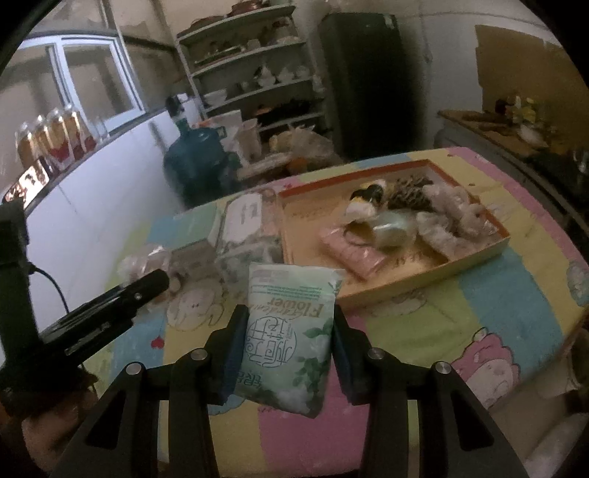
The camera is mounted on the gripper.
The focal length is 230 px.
viewer distance to the green tissue pack:
96 mm
